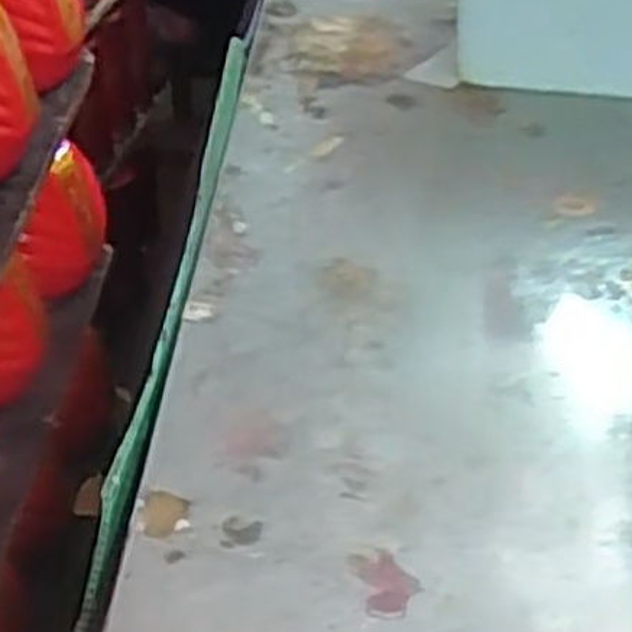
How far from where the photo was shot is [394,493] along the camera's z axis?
57.3cm

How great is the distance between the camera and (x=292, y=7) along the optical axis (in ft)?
3.536

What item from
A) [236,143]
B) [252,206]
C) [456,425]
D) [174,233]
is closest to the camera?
[456,425]

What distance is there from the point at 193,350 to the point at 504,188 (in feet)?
1.018

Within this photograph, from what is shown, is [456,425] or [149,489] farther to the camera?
[456,425]

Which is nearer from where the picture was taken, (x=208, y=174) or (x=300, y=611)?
(x=300, y=611)

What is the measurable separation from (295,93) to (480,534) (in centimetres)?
50.4

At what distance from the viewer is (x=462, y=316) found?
708mm

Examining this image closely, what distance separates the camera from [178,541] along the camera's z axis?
1.733 feet

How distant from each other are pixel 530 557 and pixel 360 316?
8.04 inches

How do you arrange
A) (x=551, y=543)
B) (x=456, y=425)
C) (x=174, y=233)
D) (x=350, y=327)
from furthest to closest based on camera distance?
(x=174, y=233), (x=350, y=327), (x=456, y=425), (x=551, y=543)

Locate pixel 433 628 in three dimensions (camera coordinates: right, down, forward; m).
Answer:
(0.051, 0.139, 0.502)

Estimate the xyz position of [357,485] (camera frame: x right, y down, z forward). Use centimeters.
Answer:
(2.1, 8.7, 57.6)

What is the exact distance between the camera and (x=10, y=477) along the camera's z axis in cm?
80.1

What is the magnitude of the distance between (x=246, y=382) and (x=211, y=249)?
0.479 feet

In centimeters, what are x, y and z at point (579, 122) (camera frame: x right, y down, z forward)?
(20.3, -15.1, 92.6)

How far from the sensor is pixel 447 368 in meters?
0.661

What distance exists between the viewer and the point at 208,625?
0.488m

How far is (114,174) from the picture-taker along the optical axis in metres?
1.463

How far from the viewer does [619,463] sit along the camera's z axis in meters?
0.600

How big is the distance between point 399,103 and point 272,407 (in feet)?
1.386

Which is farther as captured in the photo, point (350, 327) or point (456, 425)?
point (350, 327)

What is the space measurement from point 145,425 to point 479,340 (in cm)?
21.5
